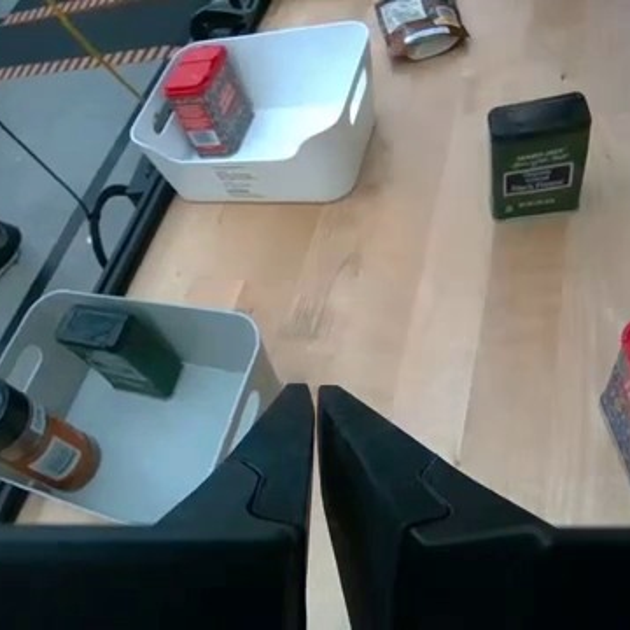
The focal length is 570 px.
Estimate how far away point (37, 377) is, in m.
0.425
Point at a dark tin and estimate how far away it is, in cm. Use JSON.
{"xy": [118, 347], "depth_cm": 37.1}
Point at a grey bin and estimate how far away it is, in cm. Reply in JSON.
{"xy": [221, 375], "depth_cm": 42.6}
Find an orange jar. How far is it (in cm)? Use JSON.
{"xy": [28, 440], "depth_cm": 35.8}
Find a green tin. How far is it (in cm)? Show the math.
Location: (538, 160)
Endpoints: (491, 156), (587, 154)
Apparent span = √((587 − 491)² + (156 − 154)²) = 96 px
True span ≈ 5.9 cm
Distance = focal length × true span / apparent span = 570 × 5.9 / 96 = 35.0 cm
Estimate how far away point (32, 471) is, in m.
0.374
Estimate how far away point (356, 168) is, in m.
0.479
